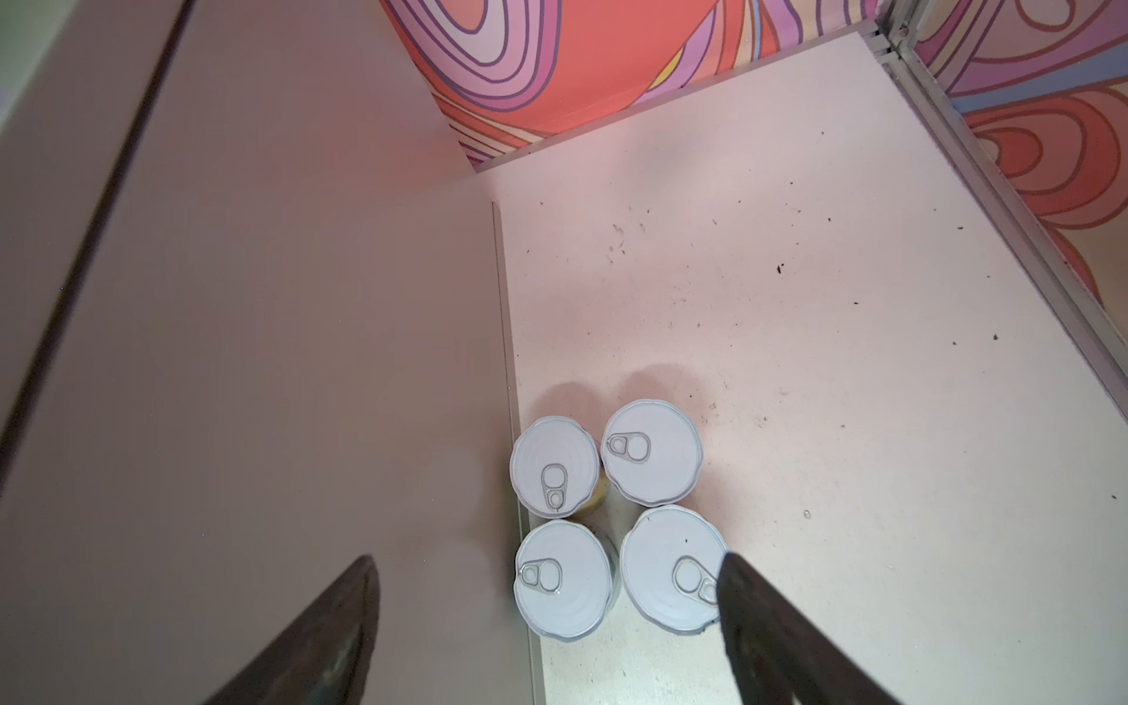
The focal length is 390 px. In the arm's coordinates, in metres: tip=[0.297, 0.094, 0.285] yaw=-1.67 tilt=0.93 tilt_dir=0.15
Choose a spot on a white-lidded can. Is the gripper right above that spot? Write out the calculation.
White-lidded can: pixel (675, 549)
Where the gripper would land: (632, 552)
Gap right in the image ≈ 0.030 m
Gap up in the image ≈ 0.002 m
Image right, in the arm's axes = (cos(yaw), sin(yaw)) = (cos(-1.67), sin(-1.67)) = (-0.099, -0.995)
Image up, in the arm's axes = (-sin(yaw), cos(yaw)) = (0.995, -0.099)
Move = gap right × image right + gap up × image up = 0.030 × (-0.099, -0.995) + 0.002 × (0.995, -0.099) = (-0.001, -0.030) m
Goal = tip + move = (0.297, 0.094) + (-0.001, -0.030) = (0.296, 0.064) m
Length of the move = √((-0.001)² + (-0.030)²) = 0.030 m
Lined up (within 0.02 m)? 0.030 ≥ 0.02, so no
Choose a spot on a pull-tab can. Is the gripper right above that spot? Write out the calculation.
Pull-tab can: pixel (566, 583)
Where the gripper would land: (632, 552)
Gap right in the image ≈ -0.049 m
Gap up in the image ≈ -0.018 m
Image right, in the arm's axes = (cos(yaw), sin(yaw)) = (cos(-1.67), sin(-1.67)) = (-0.099, -0.995)
Image up, in the arm's axes = (-sin(yaw), cos(yaw)) = (0.995, -0.099)
Move = gap right × image right + gap up × image up = -0.049 × (-0.099, -0.995) + (-0.018) × (0.995, -0.099) = (-0.013, 0.051) m
Goal = tip + move = (0.297, 0.094) + (-0.013, 0.051) = (0.284, 0.145) m
Length of the move = √((-0.013)² + 0.051²) = 0.053 m
Lined up (within 0.02 m)? 0.053 ≥ 0.02, so no
